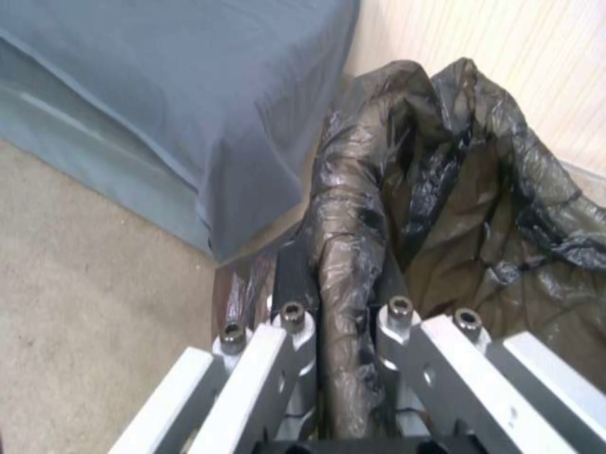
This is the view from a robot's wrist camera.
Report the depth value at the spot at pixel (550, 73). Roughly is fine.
The spot at pixel (550, 73) sits about 93 centimetres away.
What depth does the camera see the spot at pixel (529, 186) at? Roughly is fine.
Maybe 17 centimetres.
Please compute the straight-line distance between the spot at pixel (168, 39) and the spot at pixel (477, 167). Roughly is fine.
Estimated: 47 centimetres.
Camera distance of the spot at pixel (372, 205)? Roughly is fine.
13 centimetres from the camera.
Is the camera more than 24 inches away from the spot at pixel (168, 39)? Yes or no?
no
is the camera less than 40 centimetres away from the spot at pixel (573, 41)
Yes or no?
no
